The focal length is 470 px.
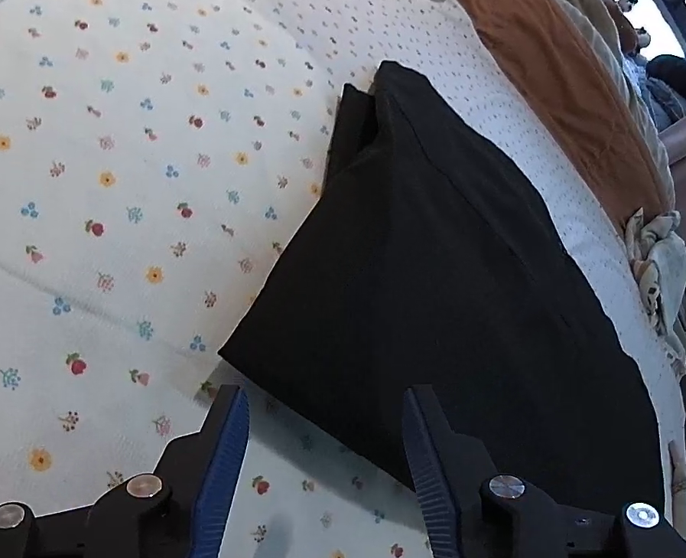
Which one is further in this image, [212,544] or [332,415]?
[332,415]

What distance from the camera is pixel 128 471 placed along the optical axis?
136mm

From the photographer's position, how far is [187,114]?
0.22 metres

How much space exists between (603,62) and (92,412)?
3.404 feet

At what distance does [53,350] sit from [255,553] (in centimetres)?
10.5

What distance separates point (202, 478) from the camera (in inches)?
3.22

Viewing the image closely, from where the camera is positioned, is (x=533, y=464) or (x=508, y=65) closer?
(x=533, y=464)

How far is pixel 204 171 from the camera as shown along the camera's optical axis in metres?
0.21

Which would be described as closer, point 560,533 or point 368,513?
point 560,533

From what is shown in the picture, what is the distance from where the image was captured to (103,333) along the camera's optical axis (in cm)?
15.0

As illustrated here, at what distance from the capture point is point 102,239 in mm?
164

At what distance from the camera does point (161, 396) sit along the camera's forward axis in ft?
0.52

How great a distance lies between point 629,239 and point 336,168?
0.92m

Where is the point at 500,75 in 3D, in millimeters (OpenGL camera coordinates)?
(271, 343, -717)

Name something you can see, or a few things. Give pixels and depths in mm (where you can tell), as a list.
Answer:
- black garment (434, 279)
- flowered sheet (11, 201): 141 mm

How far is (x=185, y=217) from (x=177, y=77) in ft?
0.28

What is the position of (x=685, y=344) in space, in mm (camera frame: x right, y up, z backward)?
(1422, -273, -1561)

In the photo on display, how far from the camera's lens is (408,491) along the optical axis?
8.80 inches
